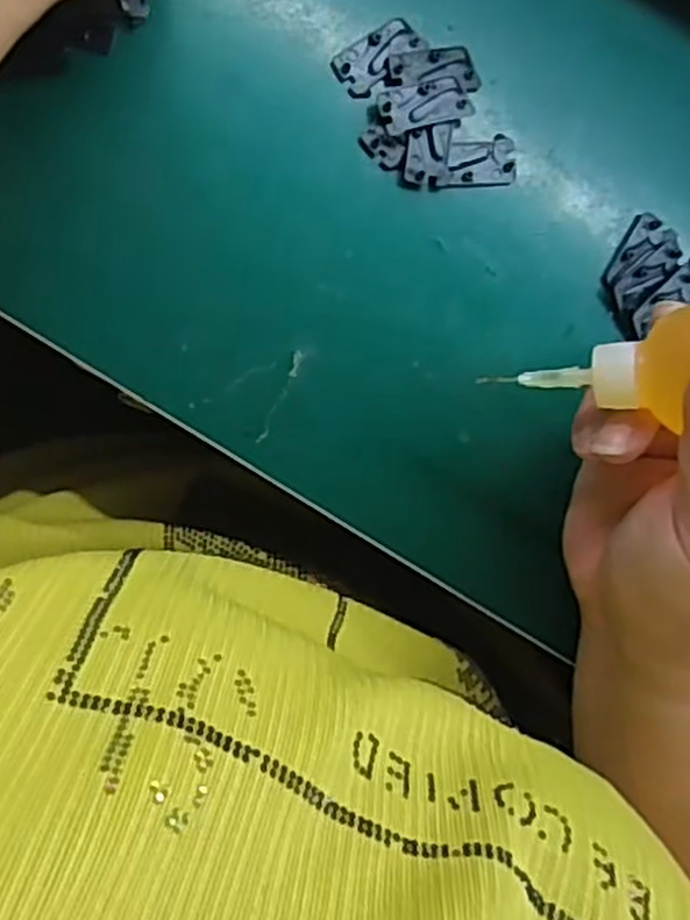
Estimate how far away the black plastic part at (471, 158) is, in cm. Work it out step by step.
Edge pixels: (435, 179), (516, 175)
True span ≈ 3.1 cm
Span in the image = sqrt((516 - 435)^2 + (179 - 175)^2) = 81 px
Focal length ≈ 850 px
Depth = focal length * true span / span in the image = 850 * 3.1 / 81 = 32.5 cm
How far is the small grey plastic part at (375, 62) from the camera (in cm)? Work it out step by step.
Edge pixels: (340, 83), (411, 26)
True span ≈ 3.4 cm
Span in the image = sqrt((411 - 340)^2 + (83 - 26)^2) = 91 px
Depth = focal length * true span / span in the image = 850 * 3.4 / 91 = 31.8 cm
